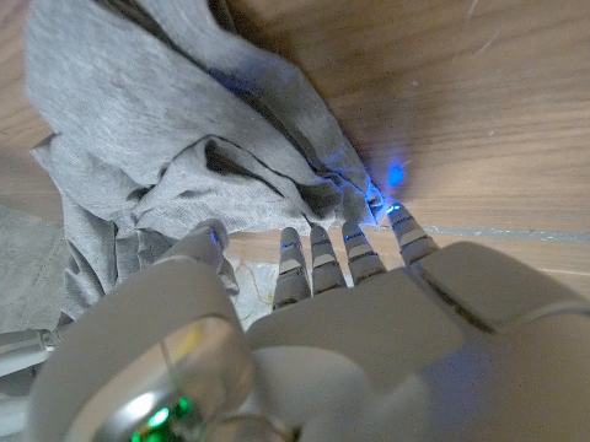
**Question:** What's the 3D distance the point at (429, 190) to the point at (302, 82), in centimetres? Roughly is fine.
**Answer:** 11

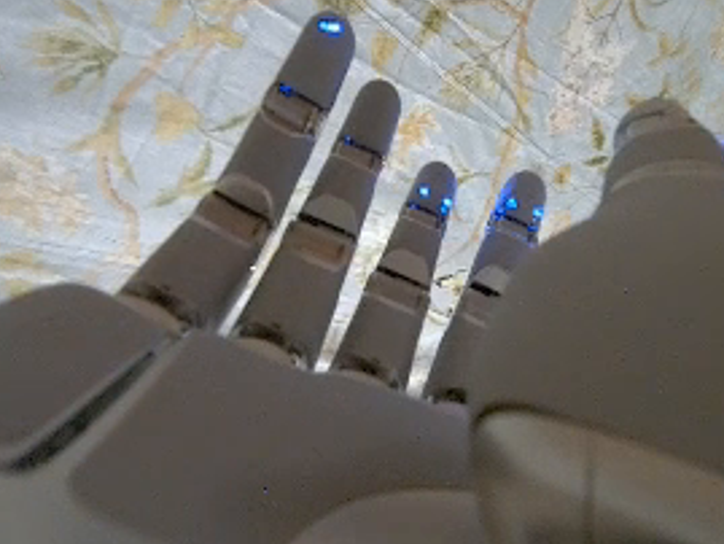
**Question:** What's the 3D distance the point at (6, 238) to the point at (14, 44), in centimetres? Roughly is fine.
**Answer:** 16

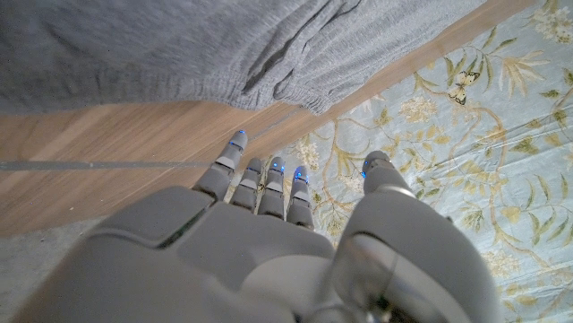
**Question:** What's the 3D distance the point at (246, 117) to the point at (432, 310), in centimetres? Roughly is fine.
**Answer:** 30

